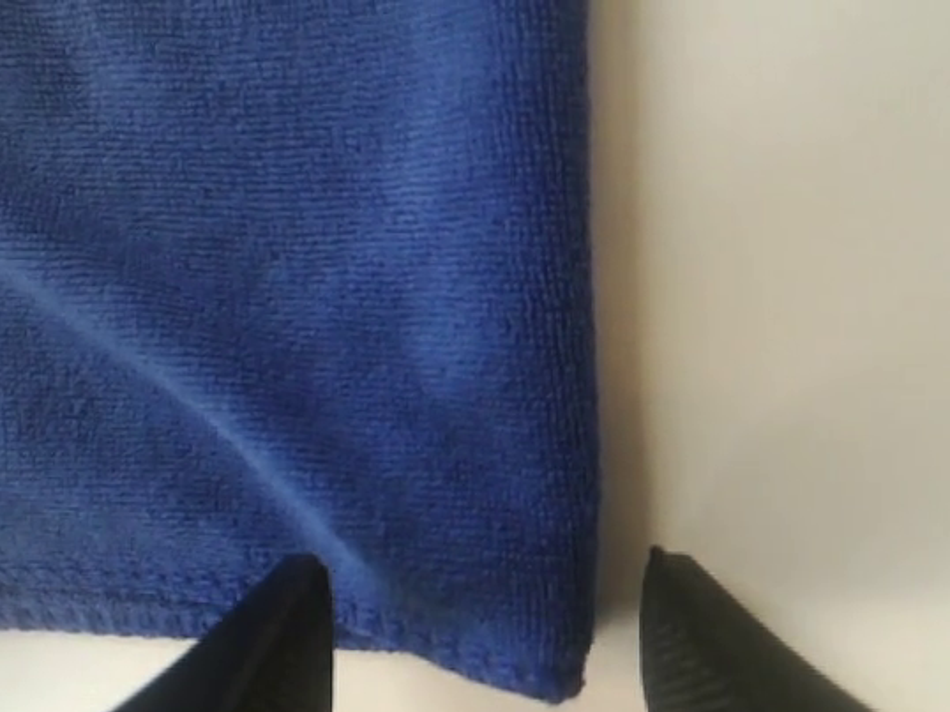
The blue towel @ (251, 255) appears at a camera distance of 128 mm.
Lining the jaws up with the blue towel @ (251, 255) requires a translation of 34 mm left and 45 mm up.
